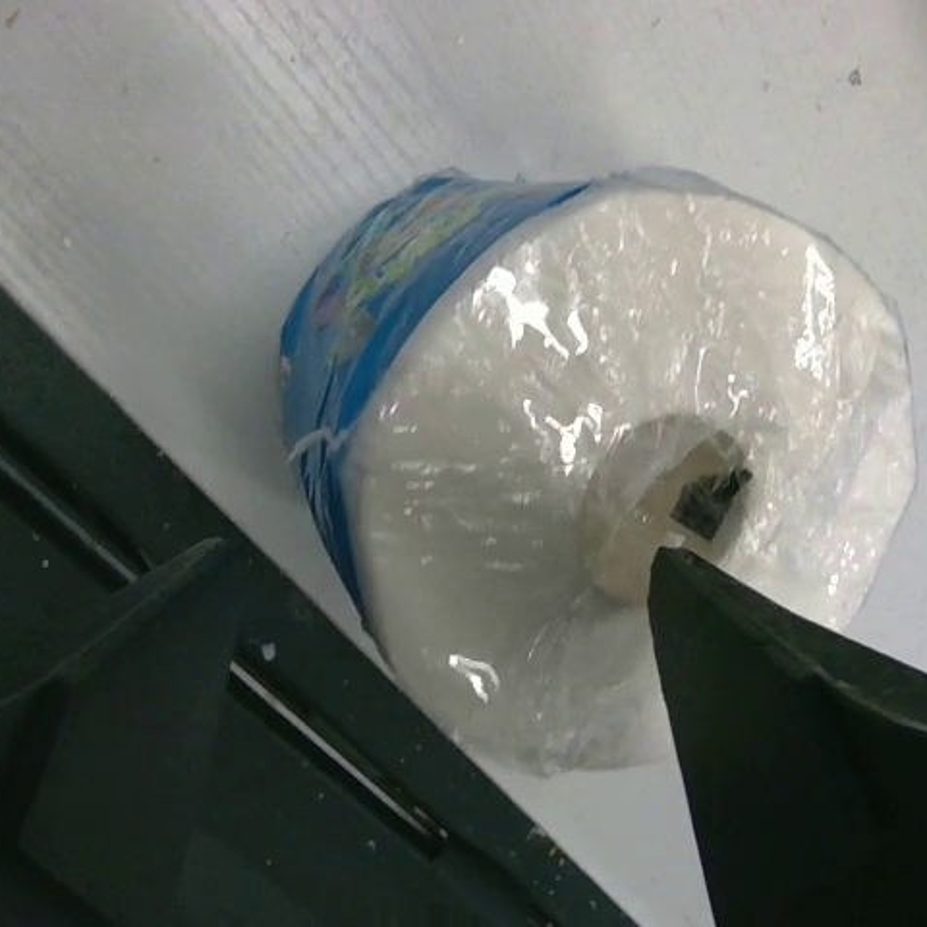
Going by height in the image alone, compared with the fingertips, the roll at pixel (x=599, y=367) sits higher.
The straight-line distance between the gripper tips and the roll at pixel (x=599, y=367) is 0.045 m.
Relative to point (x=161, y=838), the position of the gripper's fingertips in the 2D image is higher.
